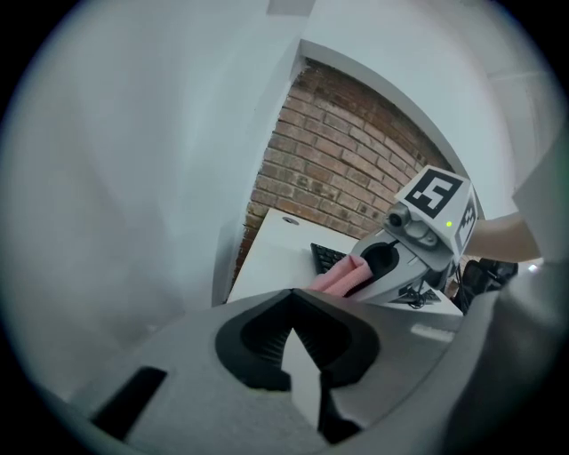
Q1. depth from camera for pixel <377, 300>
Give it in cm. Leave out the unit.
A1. 12.0

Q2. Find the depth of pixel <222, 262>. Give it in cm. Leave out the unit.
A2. 51.4

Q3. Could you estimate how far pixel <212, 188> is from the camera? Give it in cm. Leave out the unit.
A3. 31.3

